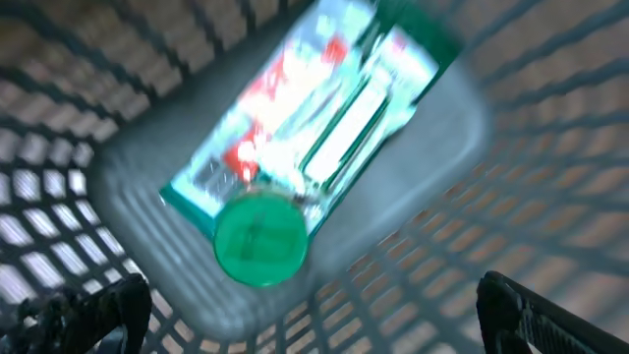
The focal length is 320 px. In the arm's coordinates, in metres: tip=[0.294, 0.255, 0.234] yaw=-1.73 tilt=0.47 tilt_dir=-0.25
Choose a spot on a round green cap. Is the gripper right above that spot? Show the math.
Round green cap: pixel (260, 240)
Going straight down, the gripper lands at: (304, 228)
Offset right in the image ~ -0.030 m
Offset up in the image ~ -0.008 m
Image right, in the arm's axes = (cos(yaw), sin(yaw)) = (cos(-1.73), sin(-1.73)) = (-0.159, -0.987)
Image up, in the arm's axes = (-sin(yaw), cos(yaw)) = (0.987, -0.159)
Move = offset right * image right + offset up * image up = -0.030 * (-0.159, -0.987) + (-0.008) * (0.987, -0.159) = (-0.003, 0.031) m
Target = tip + move = (0.294, 0.255) + (-0.003, 0.031) = (0.291, 0.286) m
Length of the move = sqrt((-0.003)**2 + 0.031**2) = 0.031 m
Lined up (within 0.02 m)? 0.031 >= 0.02, so no
